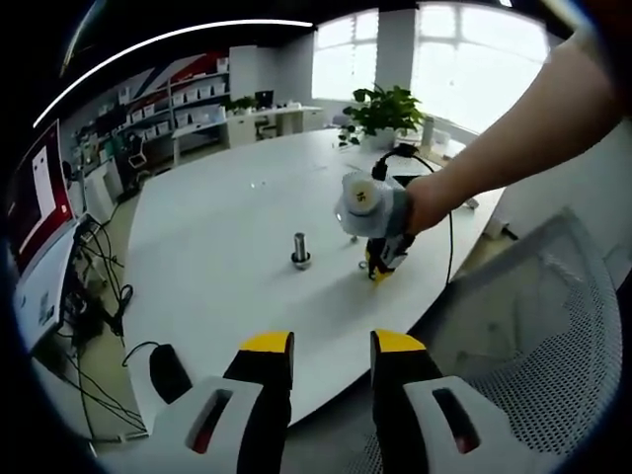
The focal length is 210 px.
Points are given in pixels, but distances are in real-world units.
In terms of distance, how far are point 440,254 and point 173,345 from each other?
54.4 centimetres

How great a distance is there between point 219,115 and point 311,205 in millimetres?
3043

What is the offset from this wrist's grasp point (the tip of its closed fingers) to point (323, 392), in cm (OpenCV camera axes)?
(-0.5, 14.3, 9.1)

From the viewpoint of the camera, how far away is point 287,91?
3946 millimetres

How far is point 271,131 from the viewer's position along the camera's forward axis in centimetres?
407.8

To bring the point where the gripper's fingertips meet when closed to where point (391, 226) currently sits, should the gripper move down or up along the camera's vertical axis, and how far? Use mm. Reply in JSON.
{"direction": "up", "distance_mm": 66}

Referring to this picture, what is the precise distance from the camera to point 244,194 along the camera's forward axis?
589mm

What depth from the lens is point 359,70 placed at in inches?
100.40

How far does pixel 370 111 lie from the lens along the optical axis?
883mm

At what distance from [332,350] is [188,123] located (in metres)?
5.455

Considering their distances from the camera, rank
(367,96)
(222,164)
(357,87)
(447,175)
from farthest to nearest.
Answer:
(357,87), (367,96), (222,164), (447,175)

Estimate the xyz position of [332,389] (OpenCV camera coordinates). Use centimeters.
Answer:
(0.4, 19.1, 21.8)

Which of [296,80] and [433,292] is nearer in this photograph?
[433,292]

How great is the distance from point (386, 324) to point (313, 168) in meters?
0.618

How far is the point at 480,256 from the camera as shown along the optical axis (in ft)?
4.633

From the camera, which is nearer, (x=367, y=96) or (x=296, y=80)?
(x=367, y=96)

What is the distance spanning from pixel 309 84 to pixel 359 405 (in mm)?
4738

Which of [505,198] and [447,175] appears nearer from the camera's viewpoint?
[447,175]

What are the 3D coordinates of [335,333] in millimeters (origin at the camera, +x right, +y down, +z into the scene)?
(9, 135, 282)

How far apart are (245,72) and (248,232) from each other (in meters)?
5.393

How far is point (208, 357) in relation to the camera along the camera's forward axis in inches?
9.14

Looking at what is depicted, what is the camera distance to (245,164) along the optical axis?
78.9 centimetres

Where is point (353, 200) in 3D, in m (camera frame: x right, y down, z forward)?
(0.024, -0.039, 0.204)

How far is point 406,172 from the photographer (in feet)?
2.520

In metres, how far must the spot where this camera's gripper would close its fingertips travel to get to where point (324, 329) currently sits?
0.181

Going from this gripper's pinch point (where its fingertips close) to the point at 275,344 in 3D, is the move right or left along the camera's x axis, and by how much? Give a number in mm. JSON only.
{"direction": "left", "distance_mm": 24}

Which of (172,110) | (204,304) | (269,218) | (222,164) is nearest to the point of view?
(204,304)
